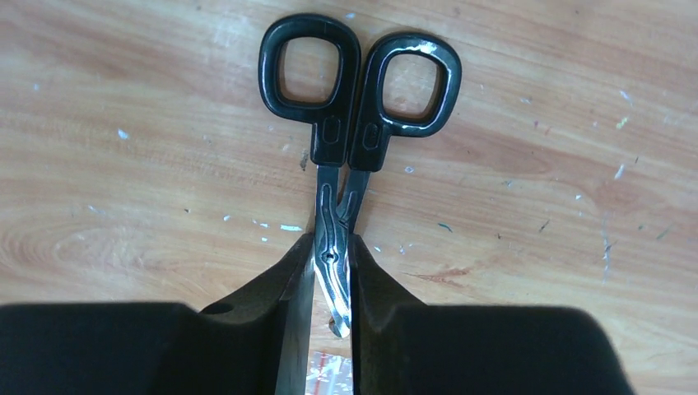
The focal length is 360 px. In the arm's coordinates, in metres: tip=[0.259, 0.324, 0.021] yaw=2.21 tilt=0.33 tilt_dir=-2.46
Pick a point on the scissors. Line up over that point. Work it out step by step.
Scissors: pixel (352, 131)
Spot straight below the gripper: (331, 241)
Error right in the picture ≈ 0.008 m
Error up in the picture ≈ 0.050 m
Picture right, in the arm's axes = (cos(yaw), sin(yaw)) = (cos(2.21), sin(2.21)) = (-0.597, 0.803)
Picture up, in the arm's axes = (-sin(yaw), cos(yaw)) = (-0.803, -0.597)
Move = error right × picture right + error up × picture up = 0.008 × (-0.597, 0.803) + 0.050 × (-0.803, -0.597) = (-0.045, -0.023) m
Target = tip + move = (0.259, 0.324) + (-0.045, -0.023) = (0.214, 0.301) m
Distance to move = √((-0.045)² + (-0.023)²) = 0.051 m
Lined up to begin with (within 0.02 m)? 0.051 ≥ 0.02, so no
